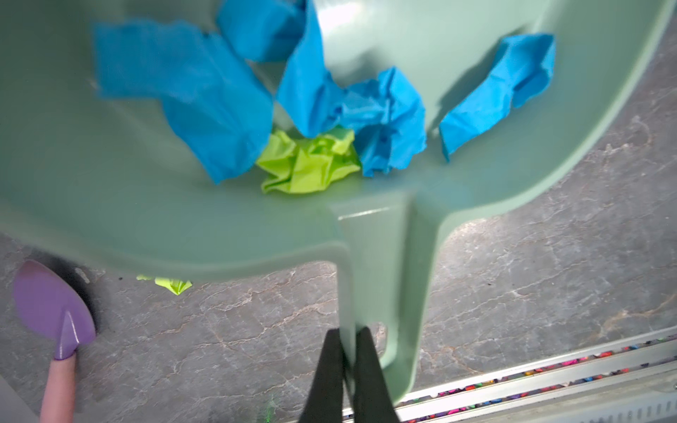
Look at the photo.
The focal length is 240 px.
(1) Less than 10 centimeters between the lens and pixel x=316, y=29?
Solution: Yes
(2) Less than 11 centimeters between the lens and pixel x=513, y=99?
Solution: Yes
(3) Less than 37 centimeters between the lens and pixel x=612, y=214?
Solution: Yes
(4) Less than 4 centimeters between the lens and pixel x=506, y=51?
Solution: No
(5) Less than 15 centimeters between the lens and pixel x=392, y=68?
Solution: Yes
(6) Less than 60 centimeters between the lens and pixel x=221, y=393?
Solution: Yes
